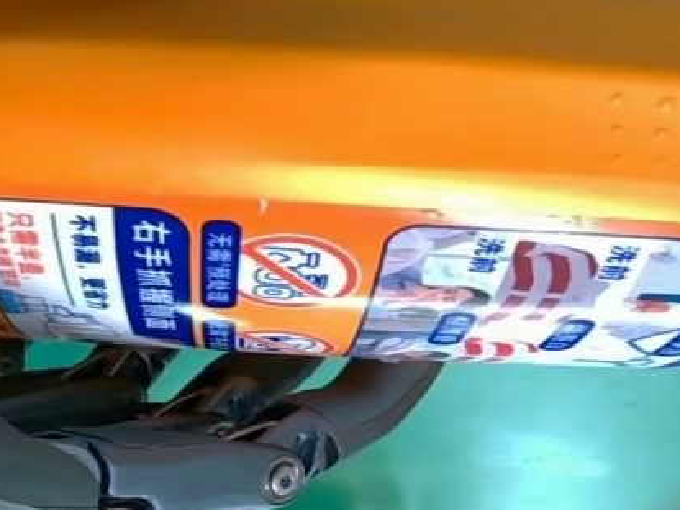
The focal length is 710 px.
At what distance from the camera does the point at [192, 94] appear (inches)?
3.5 inches.
What's the z-distance of the point at [528, 112] from the camera (inches)?
3.8 inches.
how far is the point at [36, 89] from the point at [226, 212] in real life
Answer in inches.
1.2 inches.
